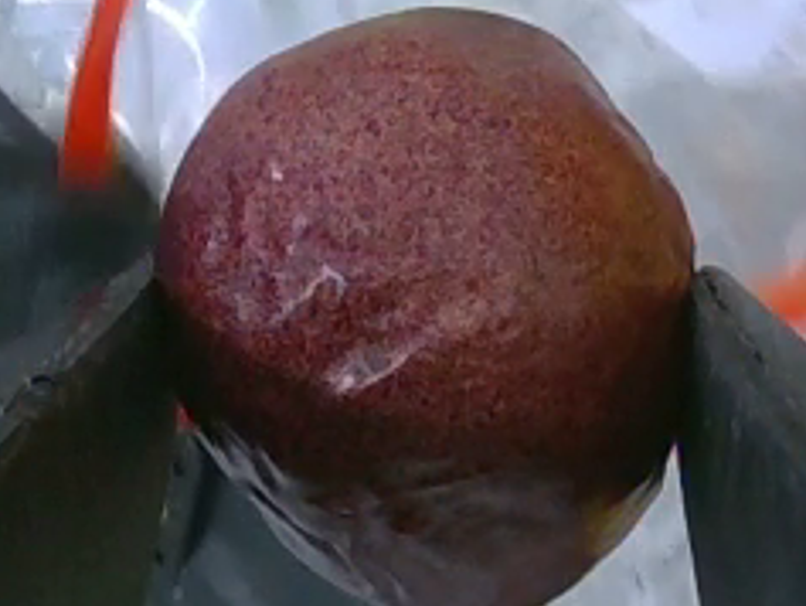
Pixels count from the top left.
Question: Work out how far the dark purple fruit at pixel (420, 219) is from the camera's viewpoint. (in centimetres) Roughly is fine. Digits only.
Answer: 12

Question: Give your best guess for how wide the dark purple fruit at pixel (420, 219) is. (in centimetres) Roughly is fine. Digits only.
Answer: 5

